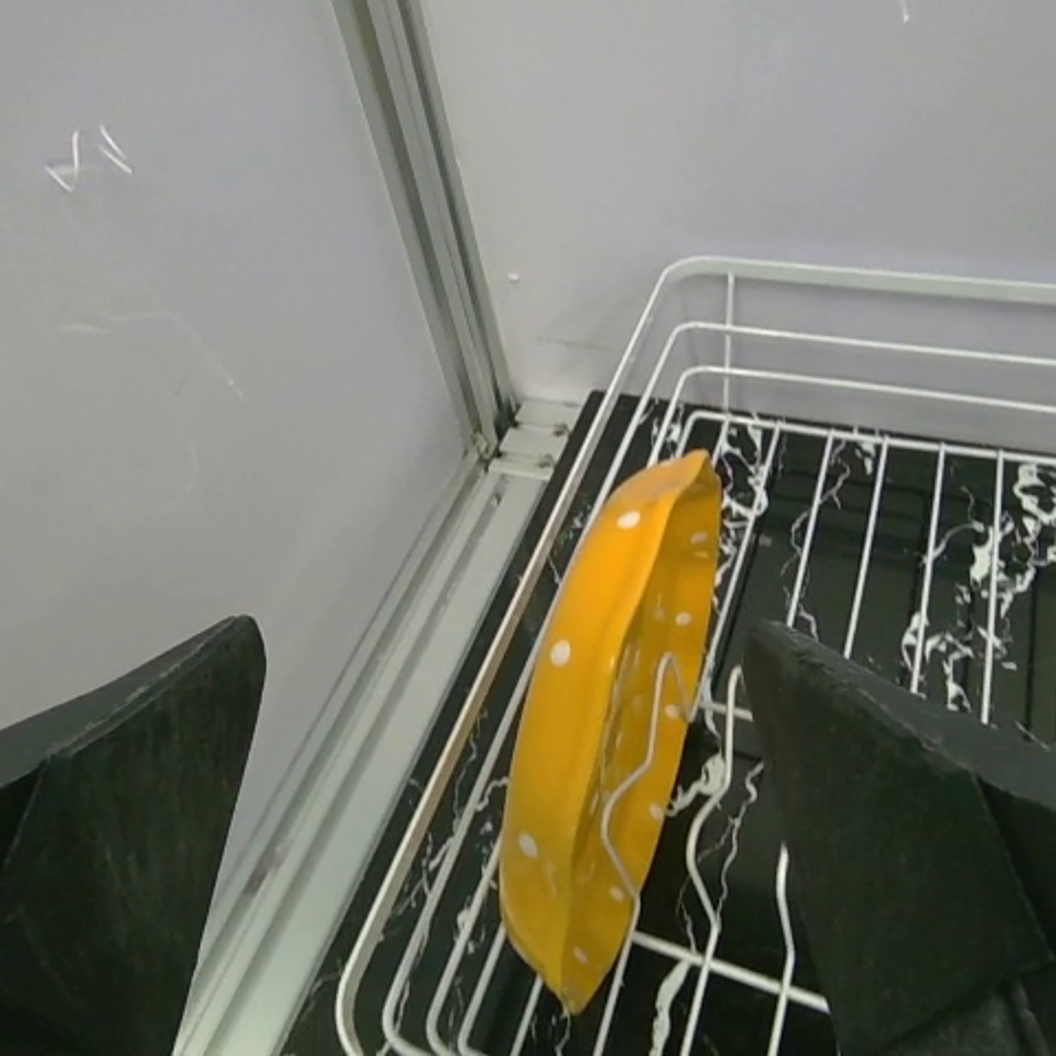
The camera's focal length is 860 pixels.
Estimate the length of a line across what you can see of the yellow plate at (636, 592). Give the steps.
Physical size ≈ 15.9 cm
Opposite edges: (541, 975), (669, 463)
Size in pixels = √((669 − 541)² + (975 − 463)²) = 528 px
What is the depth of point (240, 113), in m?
0.35
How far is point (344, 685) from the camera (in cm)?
49.9
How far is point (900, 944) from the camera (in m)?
0.09
